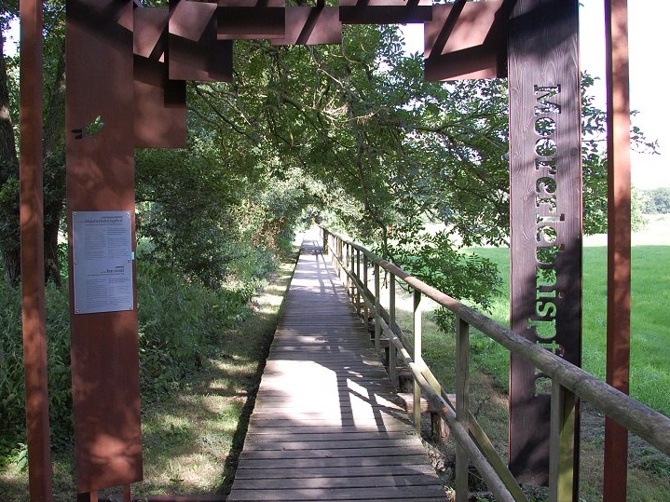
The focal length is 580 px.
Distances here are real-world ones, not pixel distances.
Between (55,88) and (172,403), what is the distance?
5.45m

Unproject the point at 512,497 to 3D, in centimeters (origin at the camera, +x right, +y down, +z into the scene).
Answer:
(72, 101, 244)

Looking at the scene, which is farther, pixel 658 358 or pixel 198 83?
pixel 658 358

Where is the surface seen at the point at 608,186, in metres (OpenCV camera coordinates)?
(1.43, -0.34, 3.10)

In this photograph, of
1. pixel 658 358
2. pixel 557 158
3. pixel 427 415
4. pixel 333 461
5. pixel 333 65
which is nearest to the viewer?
pixel 557 158

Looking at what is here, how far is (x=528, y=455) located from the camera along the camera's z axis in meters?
3.44

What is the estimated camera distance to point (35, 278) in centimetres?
296

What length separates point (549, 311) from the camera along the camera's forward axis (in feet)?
11.3

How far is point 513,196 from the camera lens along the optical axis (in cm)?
334

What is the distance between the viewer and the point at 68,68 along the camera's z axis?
314 centimetres

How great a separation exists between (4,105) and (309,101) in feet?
14.1

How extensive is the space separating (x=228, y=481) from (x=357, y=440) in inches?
41.2

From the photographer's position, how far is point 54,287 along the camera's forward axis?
260 inches

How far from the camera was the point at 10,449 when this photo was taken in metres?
4.30

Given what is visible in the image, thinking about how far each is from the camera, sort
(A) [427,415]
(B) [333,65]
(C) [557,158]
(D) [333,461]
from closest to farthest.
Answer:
(C) [557,158] < (D) [333,461] < (A) [427,415] < (B) [333,65]

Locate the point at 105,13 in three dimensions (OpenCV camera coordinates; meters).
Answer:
(-1.30, -1.35, 3.18)

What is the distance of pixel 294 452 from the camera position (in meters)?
4.17

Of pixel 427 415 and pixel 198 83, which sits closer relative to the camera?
pixel 427 415

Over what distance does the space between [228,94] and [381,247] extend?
316 cm

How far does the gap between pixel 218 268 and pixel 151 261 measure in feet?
3.89

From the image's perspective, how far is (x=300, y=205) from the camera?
21229 mm

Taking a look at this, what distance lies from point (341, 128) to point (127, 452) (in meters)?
5.79

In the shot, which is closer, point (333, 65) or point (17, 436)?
point (17, 436)
